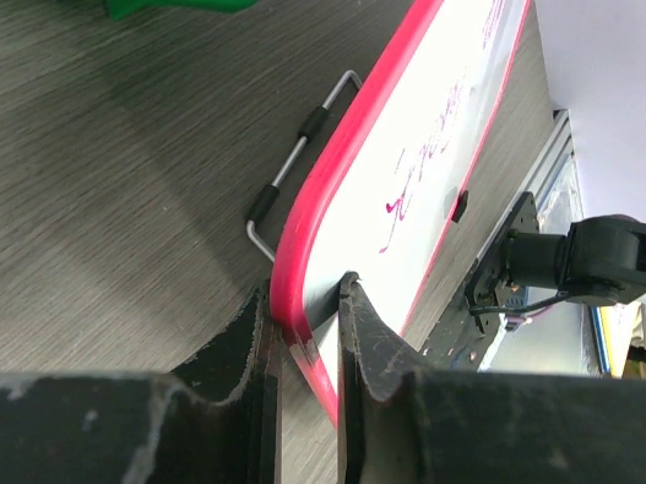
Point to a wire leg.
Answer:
[313,124]

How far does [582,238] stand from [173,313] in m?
0.419

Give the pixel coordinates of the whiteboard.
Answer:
[452, 94]

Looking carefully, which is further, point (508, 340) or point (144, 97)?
point (508, 340)

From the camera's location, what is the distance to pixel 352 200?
4.95 inches

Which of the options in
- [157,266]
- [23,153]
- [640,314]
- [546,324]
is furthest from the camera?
[640,314]

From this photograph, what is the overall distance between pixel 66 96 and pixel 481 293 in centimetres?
43.6

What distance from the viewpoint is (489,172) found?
537mm

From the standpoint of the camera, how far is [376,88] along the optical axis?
0.120 m

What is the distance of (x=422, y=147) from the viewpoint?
0.183 m

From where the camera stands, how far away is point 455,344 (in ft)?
1.622

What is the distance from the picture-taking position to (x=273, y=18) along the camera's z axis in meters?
0.289

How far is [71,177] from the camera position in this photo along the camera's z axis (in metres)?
0.210

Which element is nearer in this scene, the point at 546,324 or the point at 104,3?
the point at 104,3

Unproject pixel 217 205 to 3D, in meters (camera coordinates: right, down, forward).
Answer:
(-0.059, -0.021, 0.268)

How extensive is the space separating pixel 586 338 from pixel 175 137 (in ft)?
2.857

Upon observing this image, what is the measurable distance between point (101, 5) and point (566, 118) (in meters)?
0.695

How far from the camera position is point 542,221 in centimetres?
66.7

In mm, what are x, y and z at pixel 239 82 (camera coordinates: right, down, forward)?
(-48, -91, 273)
